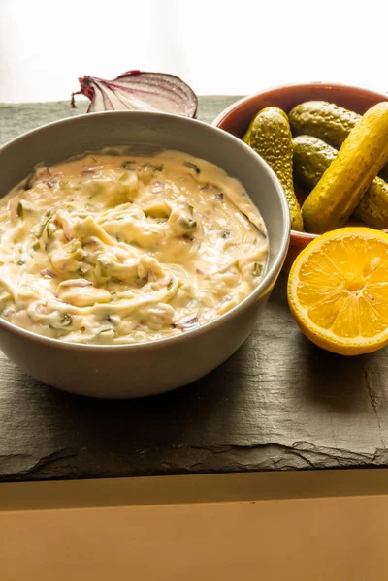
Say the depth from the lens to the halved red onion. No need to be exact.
643 millimetres from the camera.
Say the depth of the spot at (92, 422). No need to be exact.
509 millimetres from the camera.
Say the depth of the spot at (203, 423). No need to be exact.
509 millimetres from the camera.
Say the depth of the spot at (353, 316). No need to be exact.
520 millimetres from the camera.
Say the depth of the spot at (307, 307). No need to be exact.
525 millimetres from the camera.
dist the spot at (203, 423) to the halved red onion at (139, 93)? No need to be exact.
roughly 232 millimetres
